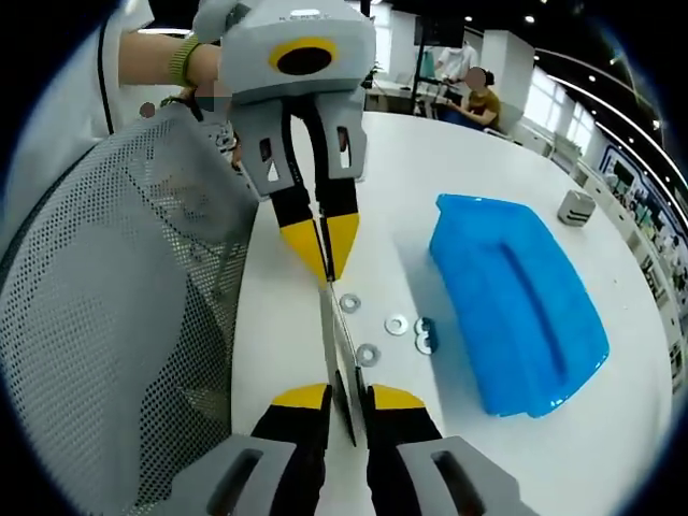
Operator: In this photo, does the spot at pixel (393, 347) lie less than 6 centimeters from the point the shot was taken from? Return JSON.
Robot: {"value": false}
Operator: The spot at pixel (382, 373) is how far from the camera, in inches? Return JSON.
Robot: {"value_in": 5.1}
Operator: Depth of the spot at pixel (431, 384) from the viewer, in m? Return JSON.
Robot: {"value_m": 0.125}
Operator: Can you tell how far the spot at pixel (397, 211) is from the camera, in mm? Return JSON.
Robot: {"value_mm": 230}
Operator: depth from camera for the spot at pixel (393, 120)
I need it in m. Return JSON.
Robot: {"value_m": 0.495}
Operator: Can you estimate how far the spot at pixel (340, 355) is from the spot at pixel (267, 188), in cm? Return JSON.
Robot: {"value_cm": 11.0}
